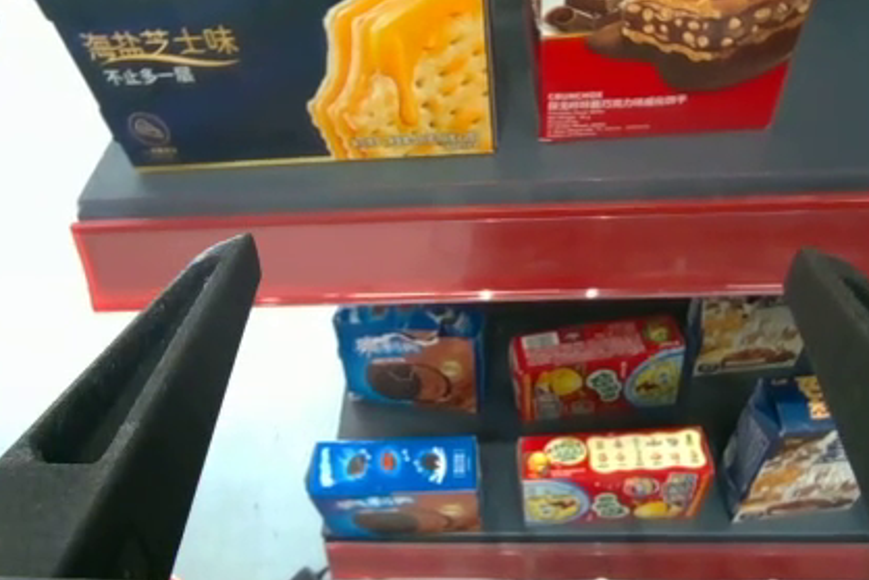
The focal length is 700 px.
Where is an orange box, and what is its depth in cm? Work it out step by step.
Pixel: (599, 475)
Opposite edges: (523, 482), (712, 470)
Size in the image = √((712 − 523)² + (482 − 470)²) = 189 px
True size ≈ 14.0 cm
Depth = focal length × true size / size in the image = 700 × 14.0 / 189 = 51.9 cm
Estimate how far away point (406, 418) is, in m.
0.612
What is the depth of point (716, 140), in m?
0.280
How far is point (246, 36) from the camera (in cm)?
24.6
